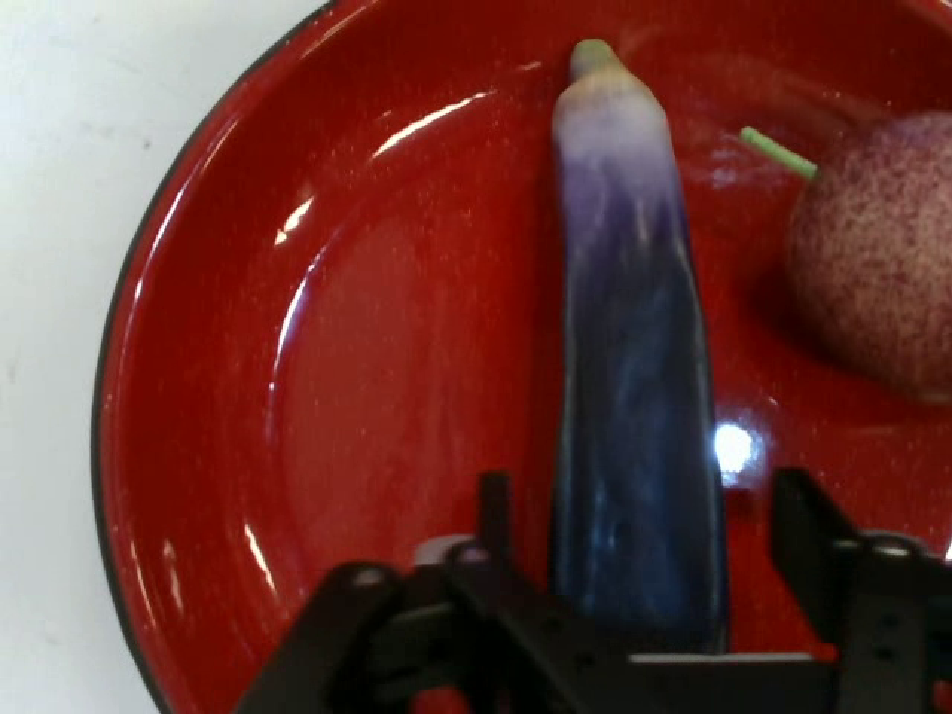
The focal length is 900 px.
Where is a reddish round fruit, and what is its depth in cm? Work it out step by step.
Position in the image: (870, 231)
Endpoints: (870, 130), (870, 374)
Apparent span = 374 − 130 = 244 px
Actual span ≈ 5.3 cm
Depth = focal length × actual span / apparent span = 900 × 5.3 / 244 = 19.5 cm
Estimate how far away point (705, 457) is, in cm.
19.3
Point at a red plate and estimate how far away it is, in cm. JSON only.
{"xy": [332, 345], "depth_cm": 24.5}
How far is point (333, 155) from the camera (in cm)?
24.6
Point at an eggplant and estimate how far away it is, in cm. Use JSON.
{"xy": [640, 543], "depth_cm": 19.0}
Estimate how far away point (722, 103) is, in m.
0.24
